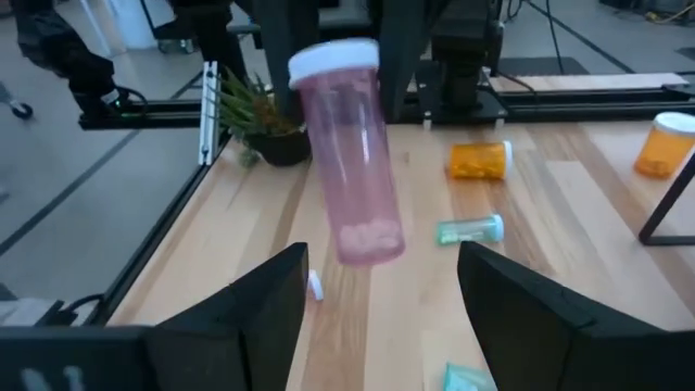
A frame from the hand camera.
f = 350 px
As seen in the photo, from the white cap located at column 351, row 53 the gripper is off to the right.
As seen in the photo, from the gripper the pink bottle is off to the left.
